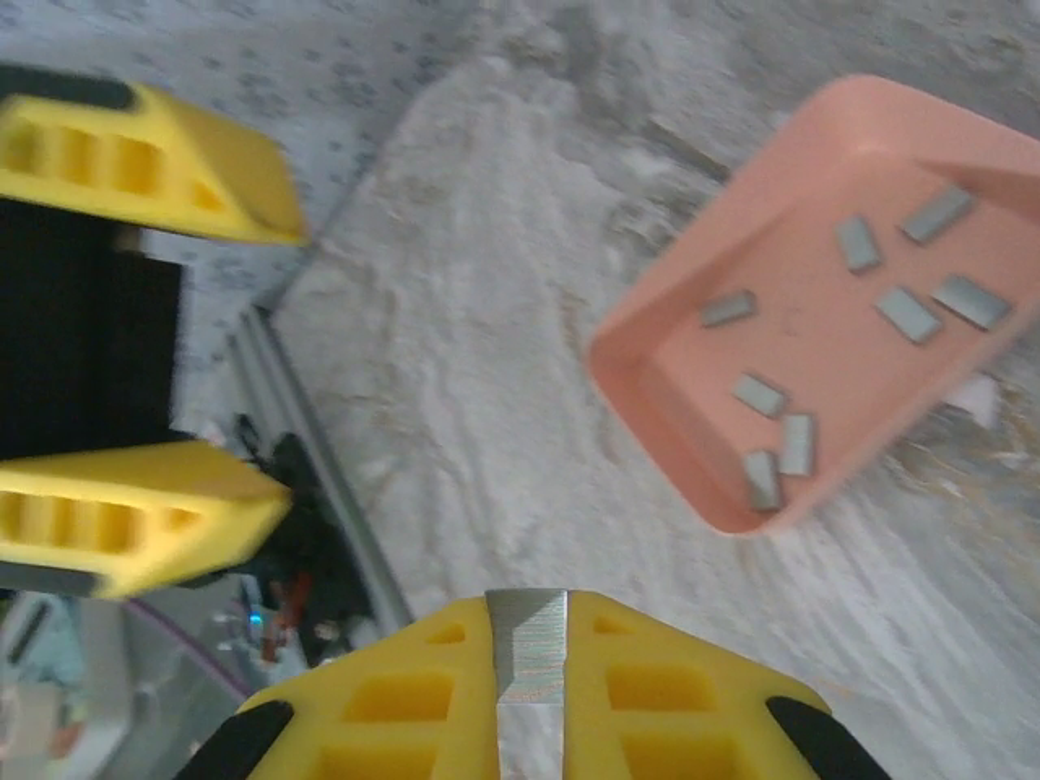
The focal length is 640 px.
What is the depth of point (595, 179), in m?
0.417
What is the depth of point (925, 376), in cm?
25.8
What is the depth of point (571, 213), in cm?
42.2
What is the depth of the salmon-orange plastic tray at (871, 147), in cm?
27.6
